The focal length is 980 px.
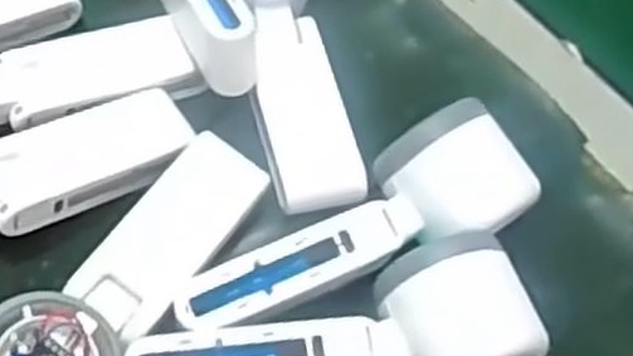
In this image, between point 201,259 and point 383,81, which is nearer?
point 201,259

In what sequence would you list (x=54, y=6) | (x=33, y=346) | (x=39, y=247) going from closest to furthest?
(x=33, y=346)
(x=39, y=247)
(x=54, y=6)

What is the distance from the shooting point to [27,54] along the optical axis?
46.0 centimetres

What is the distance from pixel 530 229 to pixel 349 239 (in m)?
0.10

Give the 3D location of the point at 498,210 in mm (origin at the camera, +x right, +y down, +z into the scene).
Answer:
(77, 14, 426)

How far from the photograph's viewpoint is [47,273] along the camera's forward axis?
0.44m

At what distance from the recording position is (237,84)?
0.46 m

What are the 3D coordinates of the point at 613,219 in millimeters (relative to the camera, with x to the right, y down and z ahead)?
(139, 19, 473)

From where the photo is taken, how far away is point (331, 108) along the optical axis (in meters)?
0.46

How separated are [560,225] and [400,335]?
0.362ft

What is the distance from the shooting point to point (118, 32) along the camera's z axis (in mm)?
479

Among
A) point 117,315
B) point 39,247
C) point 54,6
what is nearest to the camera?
point 117,315

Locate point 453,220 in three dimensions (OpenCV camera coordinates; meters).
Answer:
(0.058, 0.018, 0.422)

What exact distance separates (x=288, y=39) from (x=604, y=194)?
0.17 meters

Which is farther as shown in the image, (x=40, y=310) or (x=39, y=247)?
(x=39, y=247)

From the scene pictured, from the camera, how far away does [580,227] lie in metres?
0.47

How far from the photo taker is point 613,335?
0.45m

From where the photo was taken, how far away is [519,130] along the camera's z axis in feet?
1.59

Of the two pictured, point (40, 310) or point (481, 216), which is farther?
point (481, 216)

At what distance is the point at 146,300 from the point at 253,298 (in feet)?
0.15

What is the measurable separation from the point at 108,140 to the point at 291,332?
0.437 ft

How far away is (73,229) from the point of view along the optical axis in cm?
44.8

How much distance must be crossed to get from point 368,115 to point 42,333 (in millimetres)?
209
